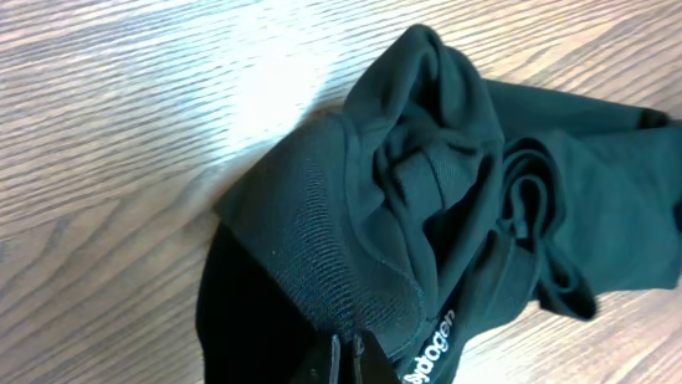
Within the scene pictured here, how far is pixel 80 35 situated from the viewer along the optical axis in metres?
0.22

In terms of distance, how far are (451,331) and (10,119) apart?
10.40 inches

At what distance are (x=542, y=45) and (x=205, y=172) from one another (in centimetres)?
26.1

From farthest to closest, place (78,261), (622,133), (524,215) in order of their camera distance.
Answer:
1. (622,133)
2. (524,215)
3. (78,261)

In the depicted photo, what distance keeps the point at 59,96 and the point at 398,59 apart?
0.608 feet

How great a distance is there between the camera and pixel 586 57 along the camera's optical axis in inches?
12.48

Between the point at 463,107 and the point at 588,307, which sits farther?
the point at 588,307

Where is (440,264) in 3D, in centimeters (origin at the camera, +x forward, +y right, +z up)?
(23.3, 5.8, -4.2)

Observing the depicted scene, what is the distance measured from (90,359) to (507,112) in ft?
1.02

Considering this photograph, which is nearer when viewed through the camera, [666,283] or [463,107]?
[463,107]

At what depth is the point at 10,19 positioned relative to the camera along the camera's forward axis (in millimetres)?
211

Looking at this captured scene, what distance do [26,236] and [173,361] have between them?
4.17 inches

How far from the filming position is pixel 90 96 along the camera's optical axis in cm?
22.2

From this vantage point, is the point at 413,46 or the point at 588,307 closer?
the point at 413,46

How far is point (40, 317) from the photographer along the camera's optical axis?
221 mm

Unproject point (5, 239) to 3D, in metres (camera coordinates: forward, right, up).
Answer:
(0.214, -0.178, -0.025)

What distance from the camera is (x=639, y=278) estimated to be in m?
0.31

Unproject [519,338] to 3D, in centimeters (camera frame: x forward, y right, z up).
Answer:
(31.5, 14.3, -11.7)

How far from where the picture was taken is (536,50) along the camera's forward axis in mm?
303

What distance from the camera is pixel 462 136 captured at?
0.24m

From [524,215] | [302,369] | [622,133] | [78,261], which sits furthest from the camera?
[622,133]

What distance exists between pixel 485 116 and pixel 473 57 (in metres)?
0.07

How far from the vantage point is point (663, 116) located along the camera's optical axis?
0.33m
